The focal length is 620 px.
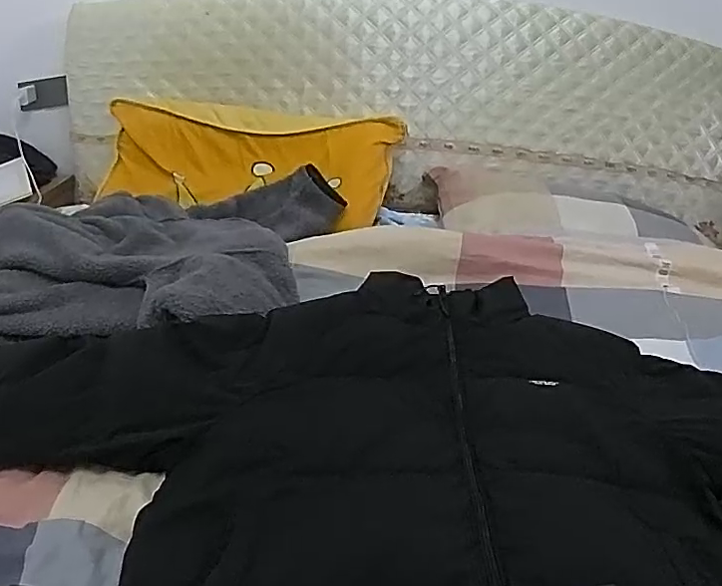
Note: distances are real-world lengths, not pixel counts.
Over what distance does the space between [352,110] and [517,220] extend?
0.457 meters

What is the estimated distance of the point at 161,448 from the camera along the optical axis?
54.3 cm

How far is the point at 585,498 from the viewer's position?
1.577 ft

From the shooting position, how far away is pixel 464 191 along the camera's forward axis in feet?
4.146

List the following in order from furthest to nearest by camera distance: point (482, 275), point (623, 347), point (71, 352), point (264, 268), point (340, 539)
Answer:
point (482, 275), point (264, 268), point (623, 347), point (71, 352), point (340, 539)

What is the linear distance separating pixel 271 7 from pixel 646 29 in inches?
33.35

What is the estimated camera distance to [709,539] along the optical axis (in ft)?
1.541

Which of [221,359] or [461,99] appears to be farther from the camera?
[461,99]

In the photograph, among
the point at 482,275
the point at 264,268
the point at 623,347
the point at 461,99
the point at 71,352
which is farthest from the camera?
the point at 461,99

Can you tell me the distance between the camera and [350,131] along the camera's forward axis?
1.249 meters

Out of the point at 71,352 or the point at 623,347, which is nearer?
the point at 71,352

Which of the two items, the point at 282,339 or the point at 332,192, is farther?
the point at 332,192

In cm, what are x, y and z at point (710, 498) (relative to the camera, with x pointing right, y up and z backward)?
(35.3, -18.5, -51.3)

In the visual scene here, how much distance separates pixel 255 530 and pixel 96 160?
121.0 cm

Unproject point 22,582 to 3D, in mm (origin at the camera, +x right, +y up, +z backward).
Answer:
(-275, -225, -399)

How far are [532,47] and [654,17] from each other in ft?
1.185

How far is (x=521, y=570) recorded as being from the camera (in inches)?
15.35

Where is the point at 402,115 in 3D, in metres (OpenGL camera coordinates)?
(0.096, 0.403, -1.342)

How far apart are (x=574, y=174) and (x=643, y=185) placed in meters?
0.180

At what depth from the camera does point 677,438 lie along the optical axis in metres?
0.573

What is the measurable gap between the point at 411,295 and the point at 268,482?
0.344 meters

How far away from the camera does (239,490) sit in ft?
1.606

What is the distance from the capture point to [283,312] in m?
0.730
